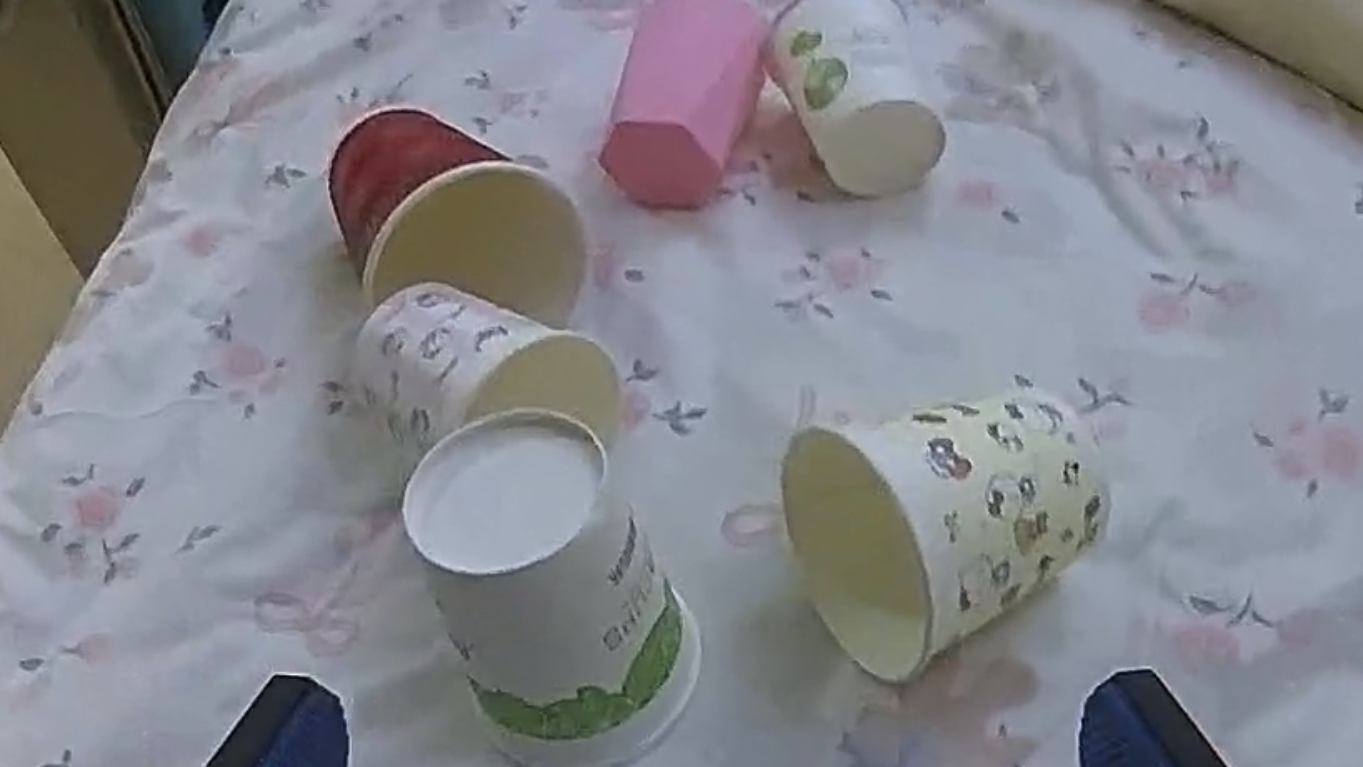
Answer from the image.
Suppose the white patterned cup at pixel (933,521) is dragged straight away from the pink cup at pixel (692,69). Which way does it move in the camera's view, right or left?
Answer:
right
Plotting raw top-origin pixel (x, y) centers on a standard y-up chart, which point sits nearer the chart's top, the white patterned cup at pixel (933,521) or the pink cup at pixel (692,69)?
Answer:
the white patterned cup
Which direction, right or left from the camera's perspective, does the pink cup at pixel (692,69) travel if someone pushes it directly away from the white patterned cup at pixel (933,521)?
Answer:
left
